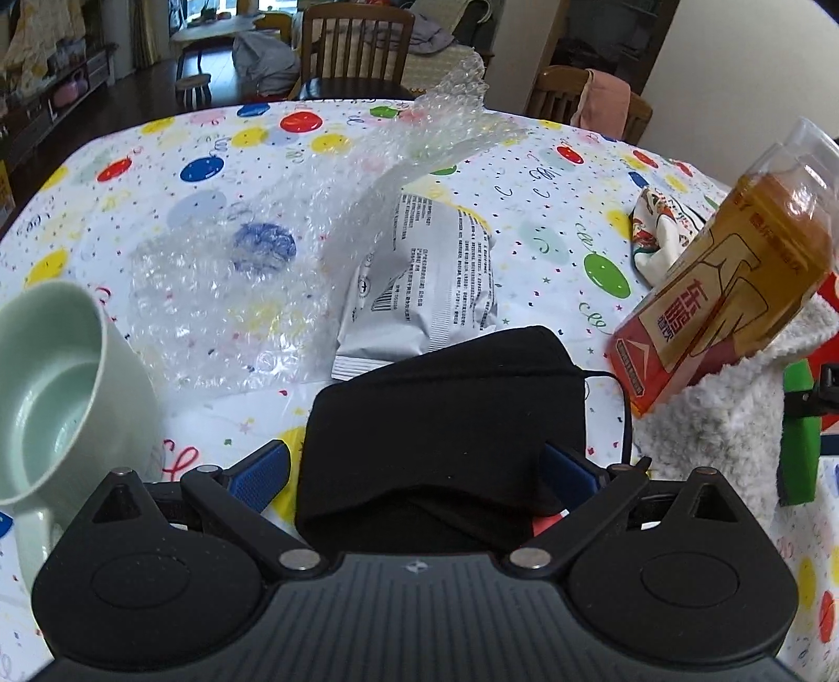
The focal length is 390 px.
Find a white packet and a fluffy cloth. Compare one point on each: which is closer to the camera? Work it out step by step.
White packet: at (425, 277), depth ≈ 17.9 cm
Fluffy cloth: at (723, 398), depth ≈ 14.4 cm
Compare the depths: 14.4 < 17.9
Closer: fluffy cloth
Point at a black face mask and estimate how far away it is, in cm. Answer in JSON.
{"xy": [446, 398], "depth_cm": 15.2}
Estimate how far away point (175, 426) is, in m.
0.15
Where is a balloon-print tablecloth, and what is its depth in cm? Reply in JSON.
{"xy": [534, 173], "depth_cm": 34.1}
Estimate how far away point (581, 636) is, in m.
0.04
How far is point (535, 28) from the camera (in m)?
1.40
